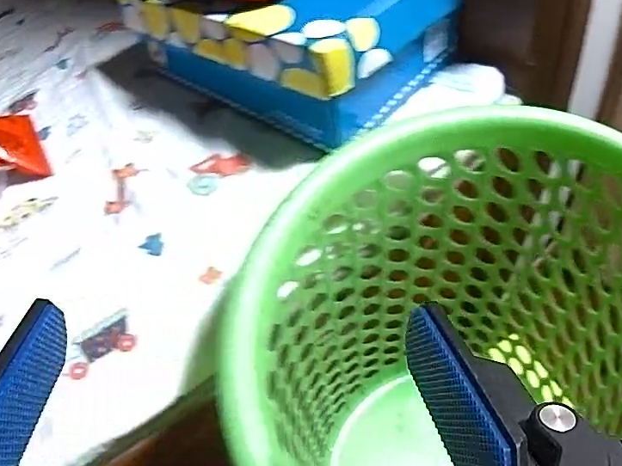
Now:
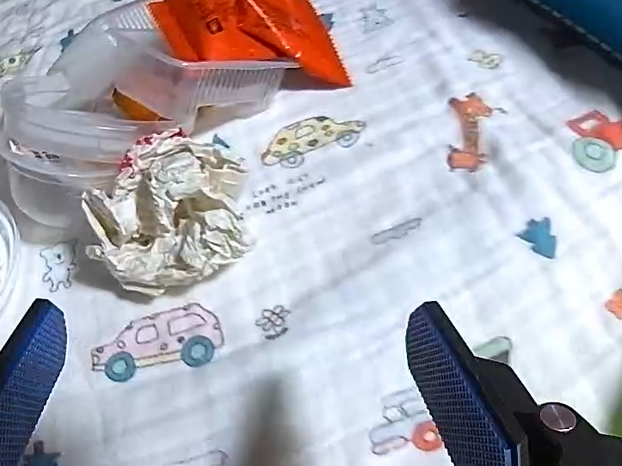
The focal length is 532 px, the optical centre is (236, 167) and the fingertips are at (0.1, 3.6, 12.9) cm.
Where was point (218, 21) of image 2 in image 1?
out of view
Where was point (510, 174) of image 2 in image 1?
[141, 211]
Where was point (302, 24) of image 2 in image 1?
[22, 138]
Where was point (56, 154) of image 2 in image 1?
out of view
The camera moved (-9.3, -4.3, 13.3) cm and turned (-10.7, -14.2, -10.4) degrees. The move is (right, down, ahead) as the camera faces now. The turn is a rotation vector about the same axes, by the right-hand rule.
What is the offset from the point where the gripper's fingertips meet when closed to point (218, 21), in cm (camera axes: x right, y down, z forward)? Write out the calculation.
Same point in image 1: out of view, so can't triangulate
Depth by eye: about 24.2 cm
Right of the camera: about -0.8 cm
Down from the camera: about -6.9 cm
From the fingertips = (right, down, depth) - fingertips = (-0.8, -6.9, 24.2) - (0.1, 3.6, 12.9) = (-0.9, -10.5, 11.3) cm
If I closed now, would that point be between the fingertips? no
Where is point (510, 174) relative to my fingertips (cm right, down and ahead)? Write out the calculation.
Same point in image 1: (141, 211)
Lens distortion: too large to triangulate
Depth by eye: about 20.7 cm
Right of the camera: about 11.8 cm
Down from the camera: about 0.3 cm
From the fingertips = (right, down, depth) - fingertips = (11.8, 0.3, 20.7) - (0.1, 3.6, 12.9) = (11.7, -3.3, 7.8) cm
If I closed now, would that point be between the fingertips? no
